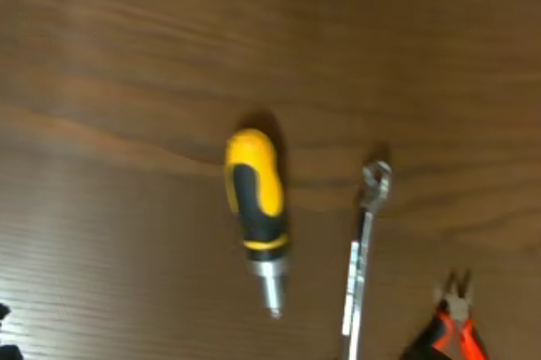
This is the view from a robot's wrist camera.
the yellow-and-black screwdriver located at (252,177) span across	0.025 meters
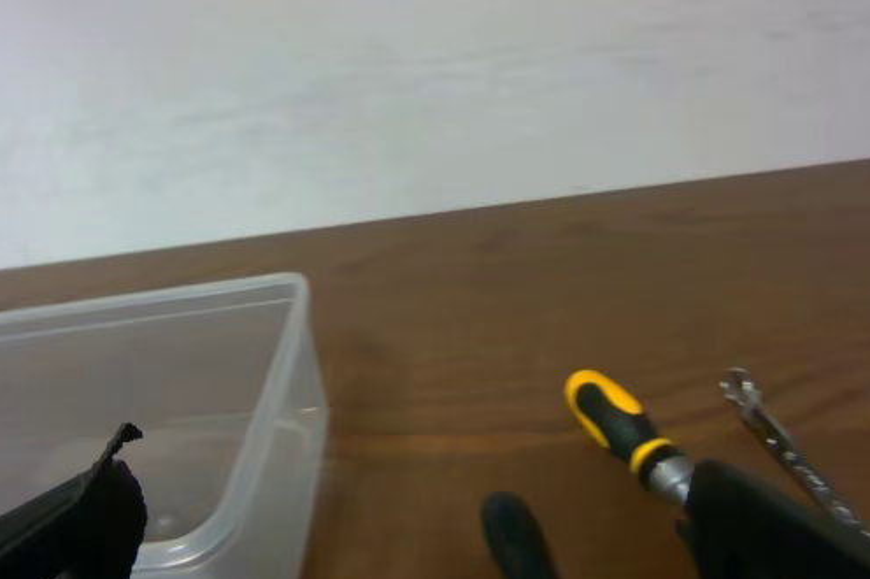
the yellow tool handle located at (607,407) span across	0.029 meters
